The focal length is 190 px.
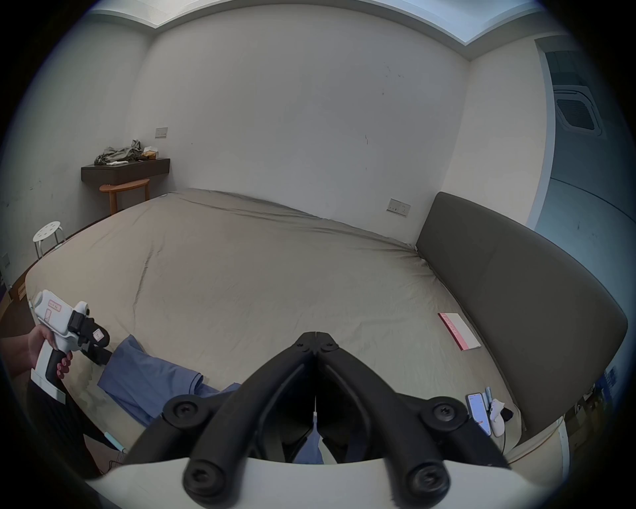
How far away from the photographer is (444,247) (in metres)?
1.020

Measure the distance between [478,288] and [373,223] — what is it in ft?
2.927

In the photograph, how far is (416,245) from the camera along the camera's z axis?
1382mm

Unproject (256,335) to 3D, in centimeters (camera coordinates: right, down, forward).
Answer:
(-15.3, 19.9, 42.1)

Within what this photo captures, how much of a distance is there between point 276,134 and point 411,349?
1.449 metres

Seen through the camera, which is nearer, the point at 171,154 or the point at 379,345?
the point at 379,345

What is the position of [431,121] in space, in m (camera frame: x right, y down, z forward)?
(0.842, -0.991, 0.998)

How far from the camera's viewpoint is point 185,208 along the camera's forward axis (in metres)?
0.943

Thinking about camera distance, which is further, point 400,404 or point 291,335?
point 291,335

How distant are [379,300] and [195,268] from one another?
675 millimetres

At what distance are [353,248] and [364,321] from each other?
1.818ft

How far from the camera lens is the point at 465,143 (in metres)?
0.922

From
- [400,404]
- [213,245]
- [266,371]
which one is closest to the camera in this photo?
[400,404]

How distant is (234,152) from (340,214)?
95.4 centimetres

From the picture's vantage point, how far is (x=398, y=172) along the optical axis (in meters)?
1.209

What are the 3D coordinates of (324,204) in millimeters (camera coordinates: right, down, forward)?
(50, -370, 1363)

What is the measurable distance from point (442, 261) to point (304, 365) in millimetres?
1221

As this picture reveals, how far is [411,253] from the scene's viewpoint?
4.170 feet

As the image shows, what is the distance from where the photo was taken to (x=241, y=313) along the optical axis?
46.6 centimetres

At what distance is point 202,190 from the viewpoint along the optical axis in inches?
51.93

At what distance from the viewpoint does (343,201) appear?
4.396 feet

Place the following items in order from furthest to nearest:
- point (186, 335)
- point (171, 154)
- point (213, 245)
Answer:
point (171, 154) → point (213, 245) → point (186, 335)

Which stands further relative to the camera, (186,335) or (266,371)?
(186,335)
